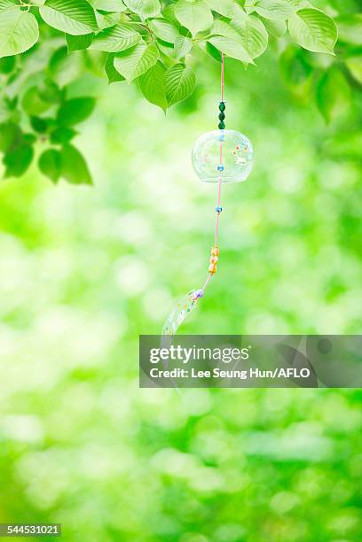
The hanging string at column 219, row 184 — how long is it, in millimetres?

Roughly 302 millimetres.

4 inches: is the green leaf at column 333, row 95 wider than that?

Nope.

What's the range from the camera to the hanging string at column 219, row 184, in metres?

Roughly 1.288 metres.

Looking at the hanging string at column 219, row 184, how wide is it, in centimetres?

Roughly 0.2 centimetres.

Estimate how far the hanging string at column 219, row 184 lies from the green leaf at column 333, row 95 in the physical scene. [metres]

Roughly 0.217 metres.

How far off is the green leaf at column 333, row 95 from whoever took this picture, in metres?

Roughly 1.354 metres.

